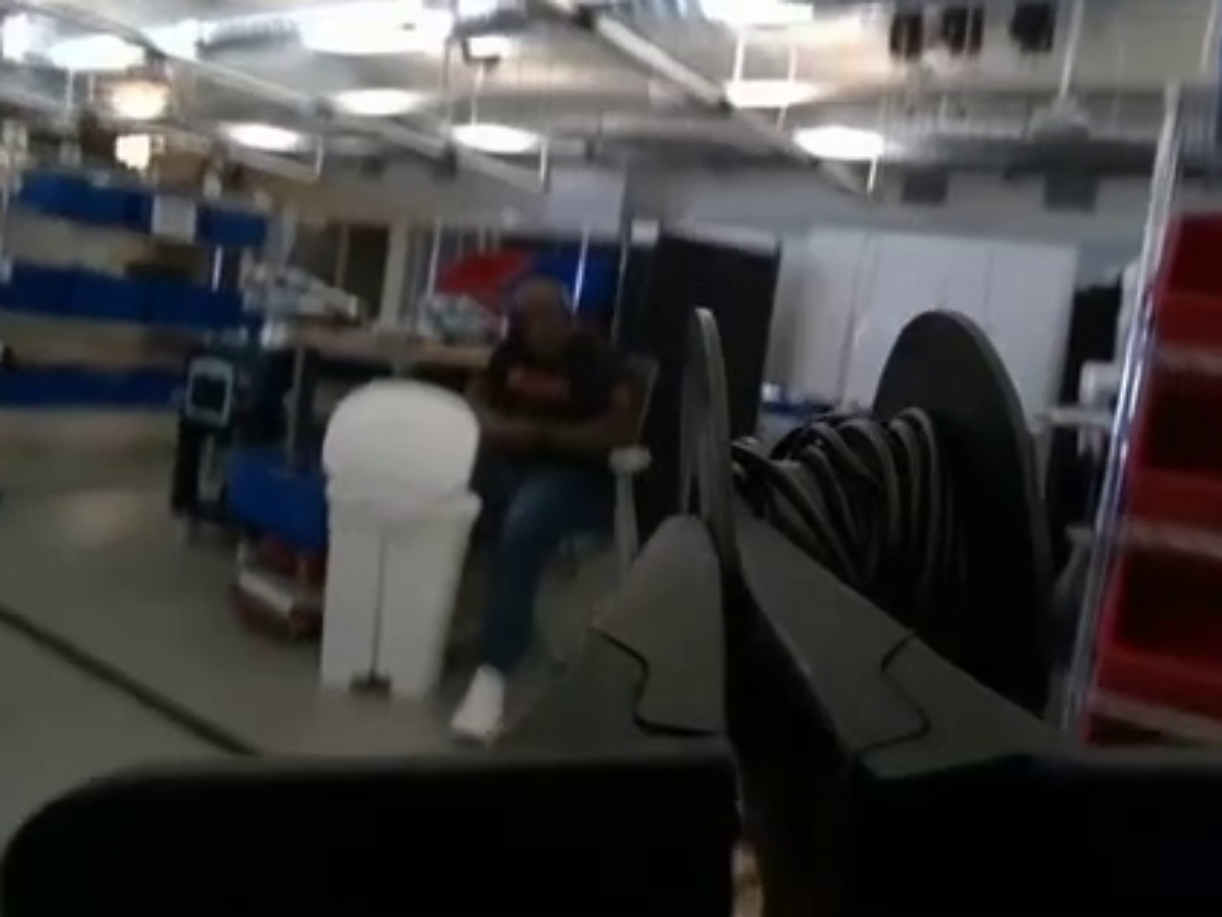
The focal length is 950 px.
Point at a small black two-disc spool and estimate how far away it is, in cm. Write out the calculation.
Pixel: (987, 650)
Endpoints: (911, 519), (1041, 506)
Size in the image = sqrt((1041 - 911)^2 + (519 - 506)^2) = 131 px
Physical size ≈ 1.9 cm
Distance = focal length * physical size / size in the image = 950 * 1.9 / 131 = 13.8 cm
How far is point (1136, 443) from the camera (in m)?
1.747
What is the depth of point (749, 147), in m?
5.350
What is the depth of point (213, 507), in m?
3.732
